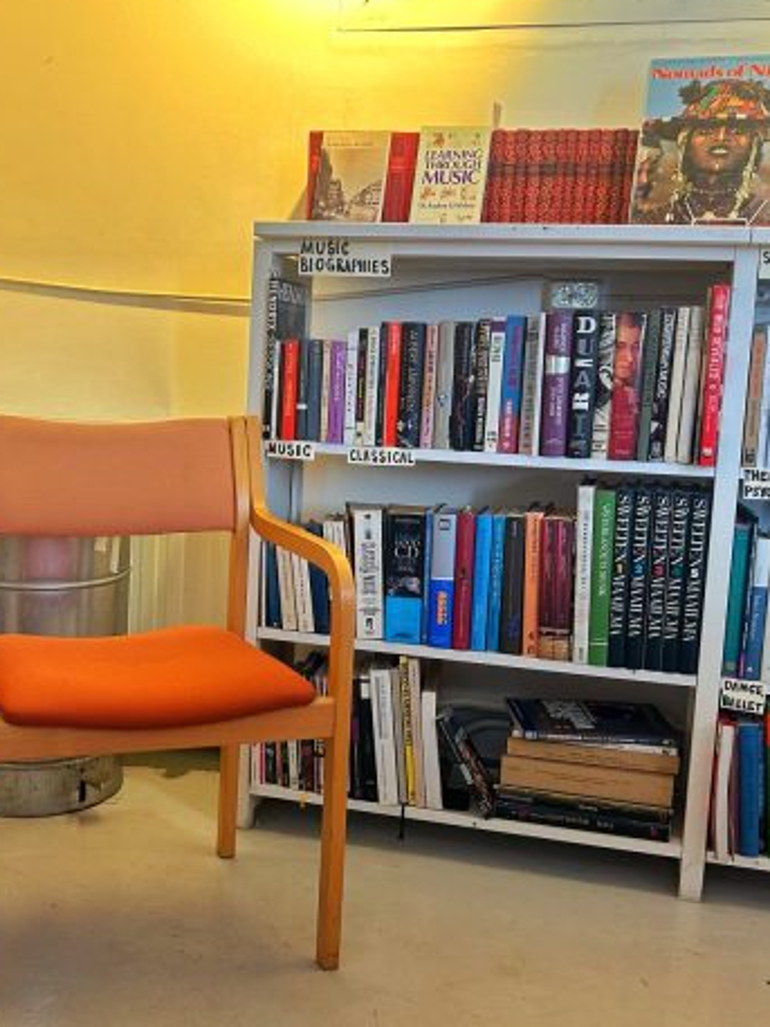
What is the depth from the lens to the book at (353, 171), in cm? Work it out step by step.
Opposite edges: (348, 130), (348, 222)
Actual size across the line of sight ~ 17.8 cm
Size in pixels = 222 - 130 = 92 px
Focal length ~ 1220 px
Depth = focal length * actual size / size in pixels = 1220 * 17.8 / 92 = 236.0 cm
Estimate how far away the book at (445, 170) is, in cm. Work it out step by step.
Opposite edges: (450, 127), (450, 224)
Actual size across the line of sight ~ 18.4 cm
Size in pixels = 224 - 127 = 97 px
Depth = focal length * actual size / size in pixels = 1220 * 18.4 / 97 = 231.4 cm
